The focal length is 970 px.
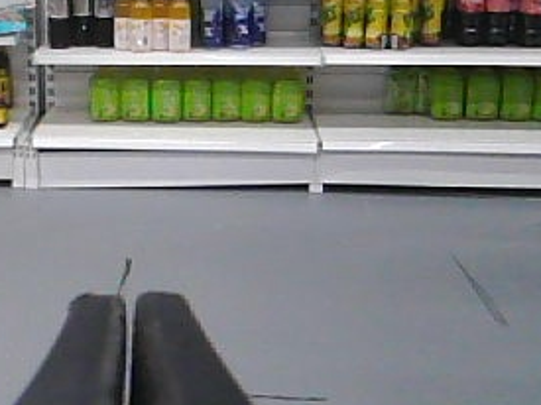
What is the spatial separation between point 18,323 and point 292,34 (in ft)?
5.02

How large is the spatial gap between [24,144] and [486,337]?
1.50m

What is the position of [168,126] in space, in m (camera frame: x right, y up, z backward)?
(-0.332, 0.243, -3.143)

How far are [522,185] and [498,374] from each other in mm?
1130

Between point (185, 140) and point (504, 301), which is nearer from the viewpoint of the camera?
point (504, 301)

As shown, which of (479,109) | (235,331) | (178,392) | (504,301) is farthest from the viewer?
(479,109)

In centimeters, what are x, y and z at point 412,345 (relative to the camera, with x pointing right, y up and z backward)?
(29.5, -30.3, -219.0)

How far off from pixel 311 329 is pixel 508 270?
636mm

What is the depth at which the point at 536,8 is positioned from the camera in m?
3.10

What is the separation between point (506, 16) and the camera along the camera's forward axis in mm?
3106

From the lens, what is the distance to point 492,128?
10.594 feet

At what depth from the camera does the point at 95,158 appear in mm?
2996

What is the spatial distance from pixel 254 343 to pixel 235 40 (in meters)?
1.21

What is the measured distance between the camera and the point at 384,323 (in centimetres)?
228.2

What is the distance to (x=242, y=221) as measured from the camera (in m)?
2.84

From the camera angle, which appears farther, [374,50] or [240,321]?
[374,50]

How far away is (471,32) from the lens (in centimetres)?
312.0

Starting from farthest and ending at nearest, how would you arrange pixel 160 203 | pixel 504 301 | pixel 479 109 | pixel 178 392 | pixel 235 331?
pixel 479 109, pixel 160 203, pixel 504 301, pixel 235 331, pixel 178 392

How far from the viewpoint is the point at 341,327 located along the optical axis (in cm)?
224.9

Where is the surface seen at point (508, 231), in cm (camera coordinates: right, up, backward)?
(65.1, -7.5, -286.7)

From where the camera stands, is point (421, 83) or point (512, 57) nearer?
point (512, 57)

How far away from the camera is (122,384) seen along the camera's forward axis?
3.73 inches

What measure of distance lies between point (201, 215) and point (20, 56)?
93.5 cm
